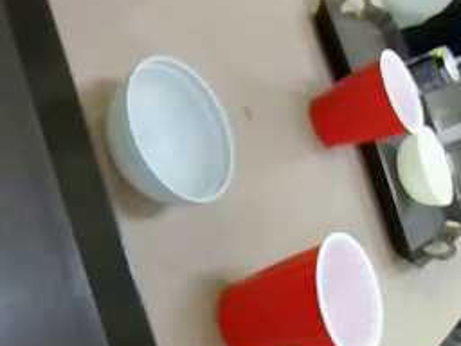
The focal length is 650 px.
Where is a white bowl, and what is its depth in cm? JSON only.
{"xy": [168, 130], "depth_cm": 50.9}
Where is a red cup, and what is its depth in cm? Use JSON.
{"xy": [371, 105], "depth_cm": 68.3}
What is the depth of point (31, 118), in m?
0.434
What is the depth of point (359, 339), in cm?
48.4
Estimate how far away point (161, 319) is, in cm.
48.7
